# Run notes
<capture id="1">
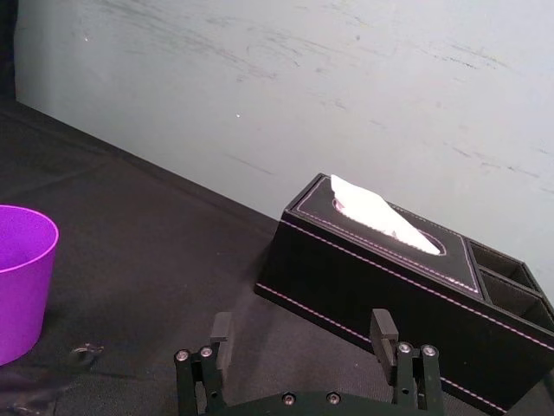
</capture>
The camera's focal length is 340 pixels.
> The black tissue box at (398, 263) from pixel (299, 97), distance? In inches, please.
Looks like 18.0 inches.
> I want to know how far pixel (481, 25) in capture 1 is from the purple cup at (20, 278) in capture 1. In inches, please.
About 25.0 inches apart.
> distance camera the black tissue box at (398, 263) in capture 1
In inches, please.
About 10.5 inches.
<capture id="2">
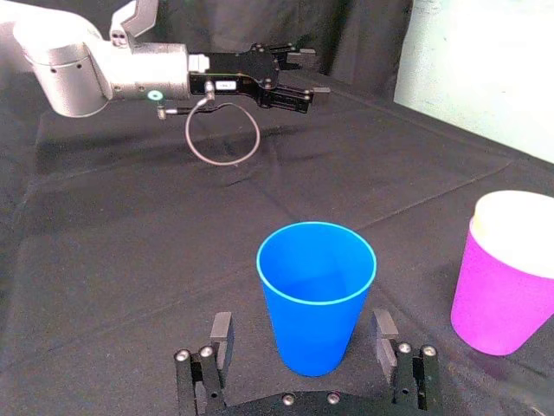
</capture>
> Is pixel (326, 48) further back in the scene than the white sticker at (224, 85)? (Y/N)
Y
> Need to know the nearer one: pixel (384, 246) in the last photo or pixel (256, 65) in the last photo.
That's pixel (384, 246) in the last photo.
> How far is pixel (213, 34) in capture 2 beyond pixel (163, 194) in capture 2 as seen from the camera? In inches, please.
14.0 inches, approximately.
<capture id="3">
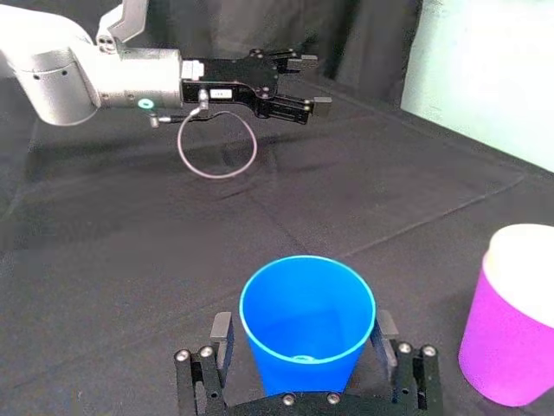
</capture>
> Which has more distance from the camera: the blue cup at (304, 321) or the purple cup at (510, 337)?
The farther one is the blue cup.
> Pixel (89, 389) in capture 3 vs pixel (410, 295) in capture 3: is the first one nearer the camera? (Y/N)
Y
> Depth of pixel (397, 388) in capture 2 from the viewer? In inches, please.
About 5.5 inches.
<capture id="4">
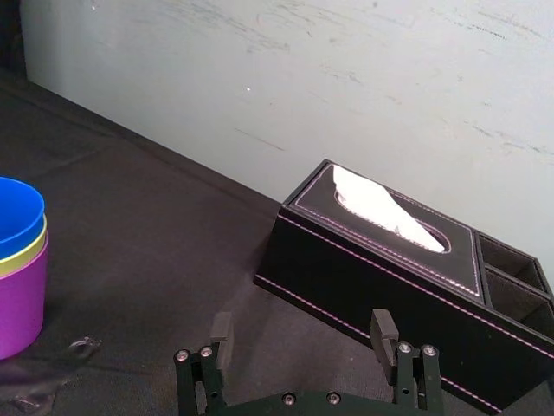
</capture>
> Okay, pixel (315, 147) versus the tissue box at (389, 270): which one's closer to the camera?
Looks like the tissue box at (389, 270).
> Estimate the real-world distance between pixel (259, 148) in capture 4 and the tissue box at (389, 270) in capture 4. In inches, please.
Just about 20.0 inches.
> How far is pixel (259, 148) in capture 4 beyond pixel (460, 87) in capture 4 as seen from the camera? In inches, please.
My estimate is 7.5 inches.
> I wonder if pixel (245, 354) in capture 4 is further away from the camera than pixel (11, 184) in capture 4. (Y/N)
Y
